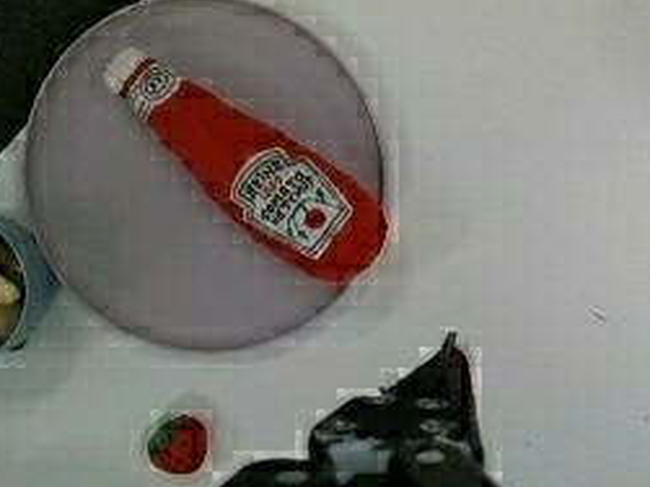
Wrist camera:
viewer distance to point 107,37 (cm) = 56.7
direct distance point 319,299–point 532,477 (cm) = 19.9
point 218,464 distance from point 371,477 (cm) = 49.4
more remote of point 371,477 and point 198,112 = point 198,112
estimated depth of point 532,477 (cm) = 56.1
point 198,327 camera range (cm) = 57.4
point 218,464 z distance from camera (cm) = 58.3
